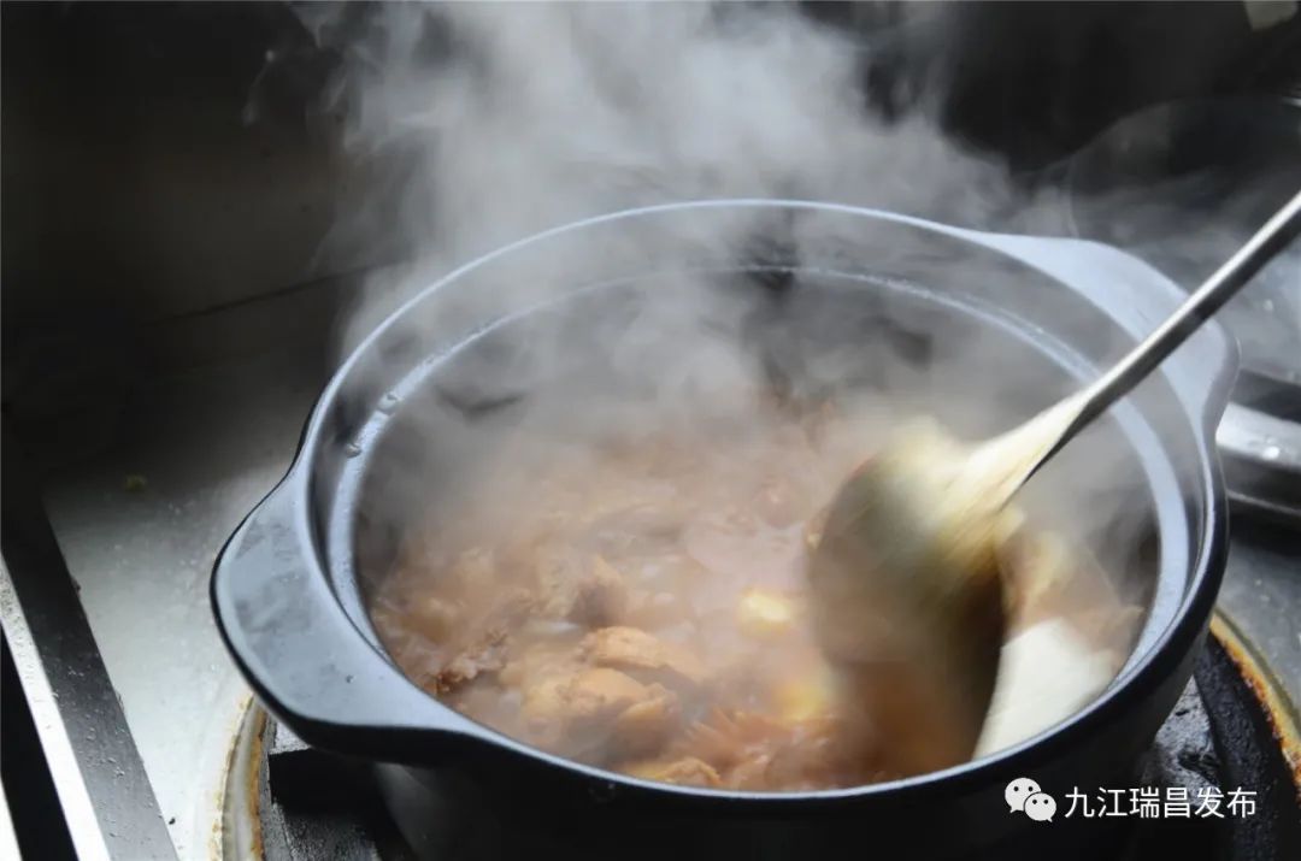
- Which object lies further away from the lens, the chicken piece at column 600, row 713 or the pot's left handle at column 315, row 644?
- The chicken piece.
